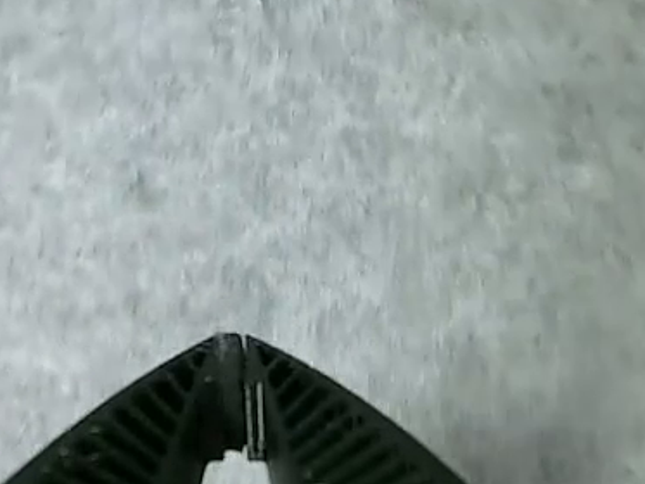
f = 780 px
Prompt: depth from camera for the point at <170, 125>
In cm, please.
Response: 24.2 centimeters.

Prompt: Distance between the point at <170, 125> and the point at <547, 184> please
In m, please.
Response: 0.121 meters.

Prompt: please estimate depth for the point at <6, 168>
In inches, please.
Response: 9.5 inches.

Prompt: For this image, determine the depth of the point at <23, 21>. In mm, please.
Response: 230 millimeters.

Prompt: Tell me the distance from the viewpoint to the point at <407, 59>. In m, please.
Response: 0.242 meters.

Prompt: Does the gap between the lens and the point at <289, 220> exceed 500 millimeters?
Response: No.

